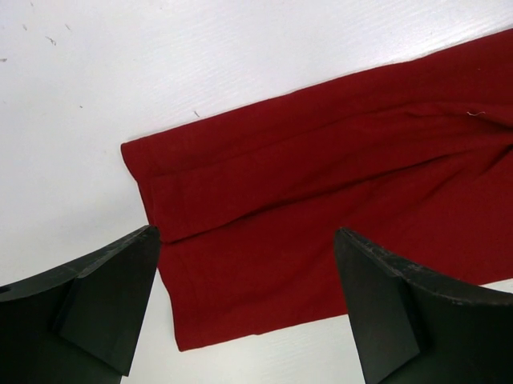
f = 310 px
How much approach distance remains between the fingertips and the red cloth at (x=390, y=152) in cm?
10.8cm

Is the red cloth at (x=390, y=152) located on the left relative to the gripper in this image?
nope

